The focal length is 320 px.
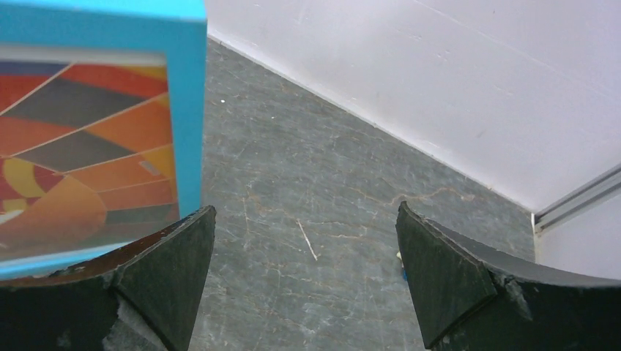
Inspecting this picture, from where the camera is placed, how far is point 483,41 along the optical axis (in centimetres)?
50.7

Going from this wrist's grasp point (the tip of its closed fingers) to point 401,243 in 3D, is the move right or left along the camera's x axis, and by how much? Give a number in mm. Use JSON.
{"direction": "right", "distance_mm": 43}

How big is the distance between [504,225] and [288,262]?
420mm

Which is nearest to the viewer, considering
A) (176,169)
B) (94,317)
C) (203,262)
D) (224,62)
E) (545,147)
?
(94,317)

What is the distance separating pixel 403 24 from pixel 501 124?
0.839ft

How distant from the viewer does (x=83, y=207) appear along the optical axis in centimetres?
21.3

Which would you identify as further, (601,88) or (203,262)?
(601,88)

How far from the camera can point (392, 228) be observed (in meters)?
0.52

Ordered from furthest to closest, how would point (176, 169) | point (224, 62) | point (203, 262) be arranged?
point (224, 62) → point (176, 169) → point (203, 262)

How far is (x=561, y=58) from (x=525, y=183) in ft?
0.81

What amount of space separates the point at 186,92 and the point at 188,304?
0.12 metres

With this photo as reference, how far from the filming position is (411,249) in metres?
0.12

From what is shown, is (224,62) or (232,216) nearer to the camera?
(232,216)

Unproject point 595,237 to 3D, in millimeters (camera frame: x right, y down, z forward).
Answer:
(479, 102, 526)

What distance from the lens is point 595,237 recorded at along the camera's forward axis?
524mm

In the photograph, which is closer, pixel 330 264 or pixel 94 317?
pixel 94 317

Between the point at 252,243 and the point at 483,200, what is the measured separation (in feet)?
1.50

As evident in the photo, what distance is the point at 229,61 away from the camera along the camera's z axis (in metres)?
0.67

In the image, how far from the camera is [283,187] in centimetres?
51.0

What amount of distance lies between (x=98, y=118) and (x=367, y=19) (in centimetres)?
51.4

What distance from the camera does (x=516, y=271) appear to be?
0.236 feet

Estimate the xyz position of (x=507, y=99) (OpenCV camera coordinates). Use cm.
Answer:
(34.5, -13.5, 54.4)

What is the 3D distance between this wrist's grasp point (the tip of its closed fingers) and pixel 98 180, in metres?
0.14

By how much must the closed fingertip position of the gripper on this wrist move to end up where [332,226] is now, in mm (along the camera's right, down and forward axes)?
(37, 60, 340)

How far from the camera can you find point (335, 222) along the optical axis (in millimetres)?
495

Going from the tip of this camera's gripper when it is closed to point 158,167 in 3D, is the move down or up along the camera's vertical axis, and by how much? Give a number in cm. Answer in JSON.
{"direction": "up", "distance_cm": 2.3}

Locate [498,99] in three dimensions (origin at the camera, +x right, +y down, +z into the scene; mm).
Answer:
(332, -135, 551)
